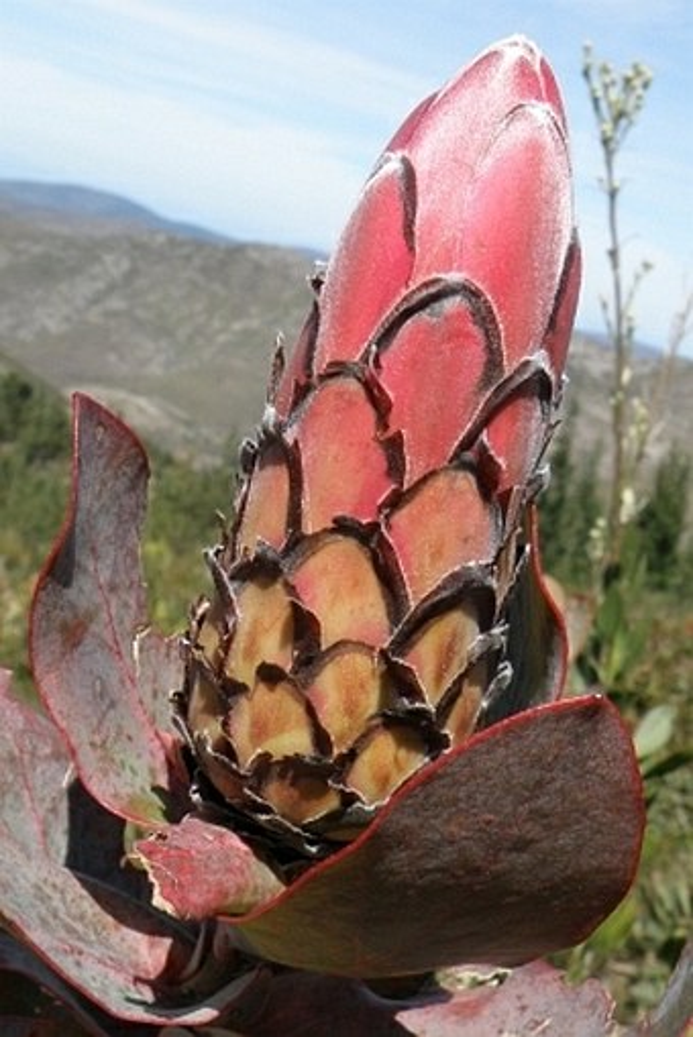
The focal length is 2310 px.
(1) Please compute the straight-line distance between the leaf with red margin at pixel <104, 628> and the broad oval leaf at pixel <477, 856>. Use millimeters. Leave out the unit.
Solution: 93
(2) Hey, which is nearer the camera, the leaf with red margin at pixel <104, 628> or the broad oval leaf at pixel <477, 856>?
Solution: broad oval leaf
